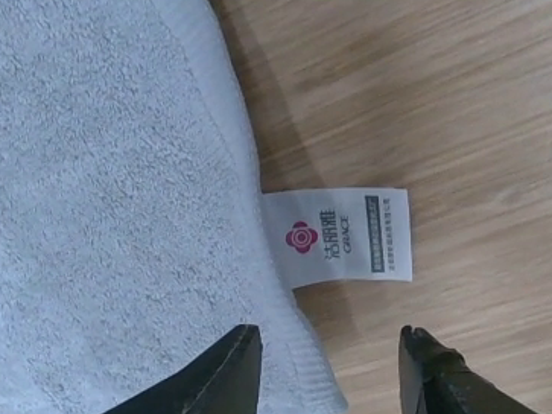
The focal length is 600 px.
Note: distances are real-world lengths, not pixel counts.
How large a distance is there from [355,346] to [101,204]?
0.094 meters

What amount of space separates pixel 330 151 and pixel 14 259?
120 millimetres

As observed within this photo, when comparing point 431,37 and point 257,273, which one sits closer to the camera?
point 431,37

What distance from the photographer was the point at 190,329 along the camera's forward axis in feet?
0.681

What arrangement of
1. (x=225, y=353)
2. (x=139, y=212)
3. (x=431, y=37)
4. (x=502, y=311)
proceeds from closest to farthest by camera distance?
(x=225, y=353)
(x=431, y=37)
(x=502, y=311)
(x=139, y=212)

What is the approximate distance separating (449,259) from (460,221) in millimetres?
13

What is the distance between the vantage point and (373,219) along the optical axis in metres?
0.176

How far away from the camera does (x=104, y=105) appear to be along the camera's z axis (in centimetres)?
18.6

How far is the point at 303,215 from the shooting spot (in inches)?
7.12

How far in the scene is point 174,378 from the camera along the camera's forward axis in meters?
0.107

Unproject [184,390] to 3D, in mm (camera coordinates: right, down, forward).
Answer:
(-15, 31, 100)

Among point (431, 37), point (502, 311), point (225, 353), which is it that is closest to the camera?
point (225, 353)

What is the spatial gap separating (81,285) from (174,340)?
0.037 m

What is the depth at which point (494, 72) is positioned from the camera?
0.153 m

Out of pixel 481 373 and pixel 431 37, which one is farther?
pixel 481 373

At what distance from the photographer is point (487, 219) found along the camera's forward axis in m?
0.167

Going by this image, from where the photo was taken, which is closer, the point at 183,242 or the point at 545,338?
the point at 545,338

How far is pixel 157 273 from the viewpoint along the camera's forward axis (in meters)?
0.202

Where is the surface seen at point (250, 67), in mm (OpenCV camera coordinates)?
(-7, -38, 170)

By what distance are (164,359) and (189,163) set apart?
75mm

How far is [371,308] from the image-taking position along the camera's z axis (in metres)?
0.186

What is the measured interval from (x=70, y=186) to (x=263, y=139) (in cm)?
6.7

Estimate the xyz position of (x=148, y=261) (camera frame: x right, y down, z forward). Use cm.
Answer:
(-4.2, 1.8, 20.2)
